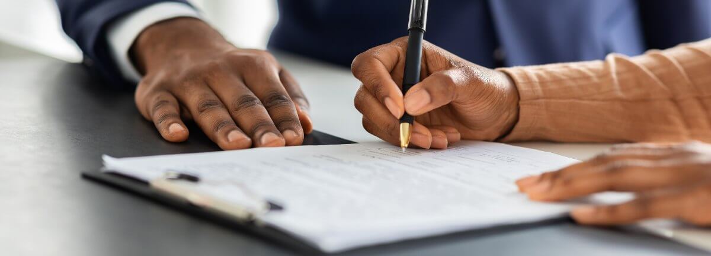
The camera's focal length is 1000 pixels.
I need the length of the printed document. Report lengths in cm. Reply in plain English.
The object referred to as the printed document is roughly 31.4 centimetres long.
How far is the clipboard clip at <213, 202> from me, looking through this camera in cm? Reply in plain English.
The image puts the clipboard clip at <213, 202> at a depth of 61.9 centimetres.
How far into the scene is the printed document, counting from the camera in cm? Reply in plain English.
The printed document is at a depth of 67.1 centimetres.
